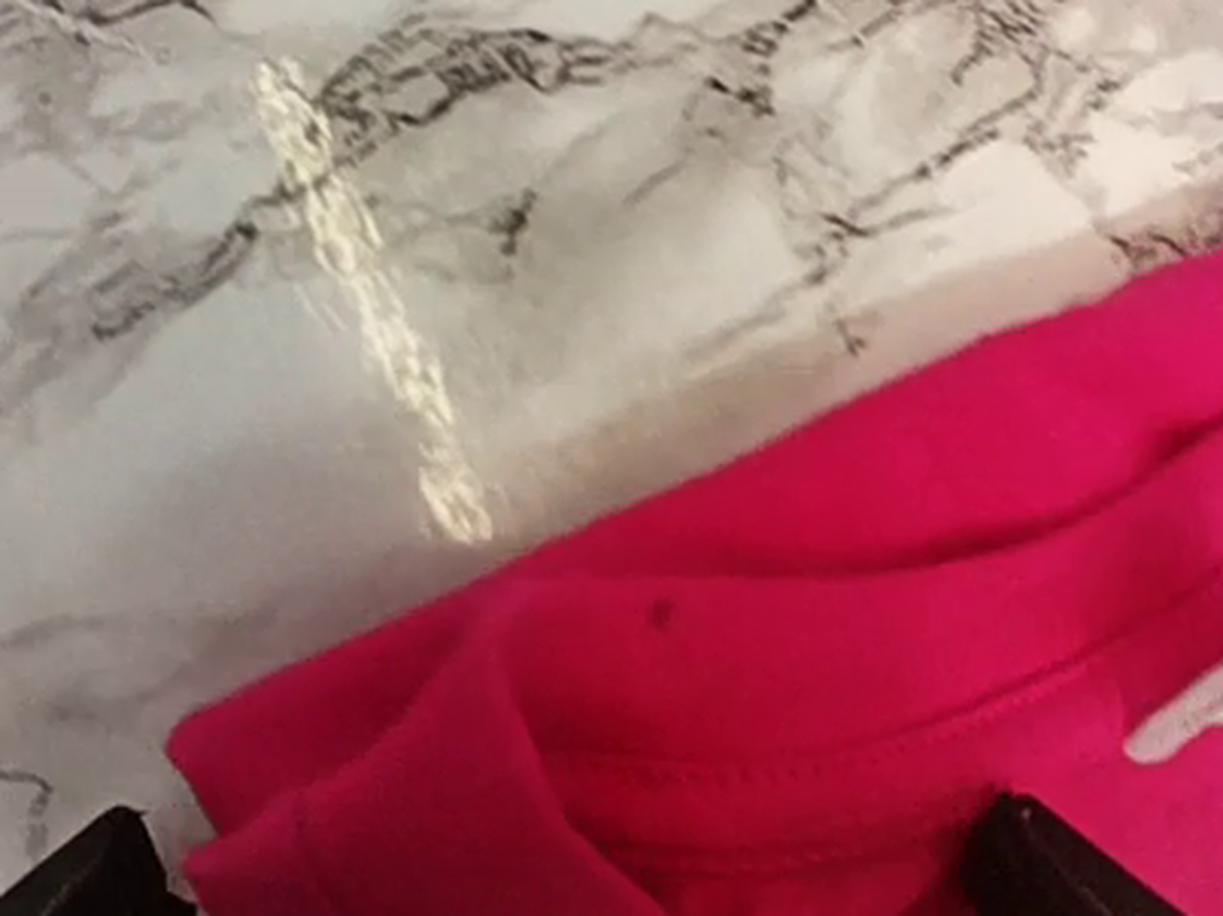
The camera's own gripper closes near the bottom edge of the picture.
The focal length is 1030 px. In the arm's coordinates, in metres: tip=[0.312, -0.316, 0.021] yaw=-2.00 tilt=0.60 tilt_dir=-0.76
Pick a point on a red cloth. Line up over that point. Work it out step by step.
Red cloth: at (644, 793)
Where the gripper would land: (569, 874)
Offset right in the picture ≈ 0.006 m
Offset up in the picture ≈ 0.011 m
Picture right, in the arm's axes = (cos(yaw), sin(yaw)) = (cos(-2.00), sin(-2.00)) = (-0.416, -0.909)
Picture up, in the arm's axes = (-sin(yaw), cos(yaw)) = (0.909, -0.416)
Move = offset right × picture right + offset up × picture up = 0.006 × (-0.416, -0.909) + 0.011 × (0.909, -0.416) = (0.008, -0.010) m
Goal = tip + move = (0.312, -0.316) + (0.008, -0.010) = (0.320, -0.326) m
Distance to move = √(0.008² + (-0.010)²) = 0.013 m
Lined up already (within 0.02 m)? 0.013 < 0.02, so yes
